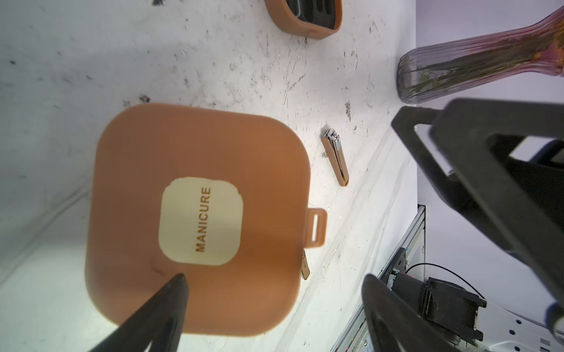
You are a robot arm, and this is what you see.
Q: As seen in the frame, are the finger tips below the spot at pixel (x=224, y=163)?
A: yes
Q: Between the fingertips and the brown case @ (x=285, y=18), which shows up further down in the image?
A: the fingertips
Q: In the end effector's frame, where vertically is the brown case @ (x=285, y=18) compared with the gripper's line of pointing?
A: up: 12.6 cm
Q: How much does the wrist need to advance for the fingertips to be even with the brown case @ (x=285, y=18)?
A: 16.6 cm
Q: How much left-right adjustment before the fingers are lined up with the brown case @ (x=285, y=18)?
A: right: 0.7 cm
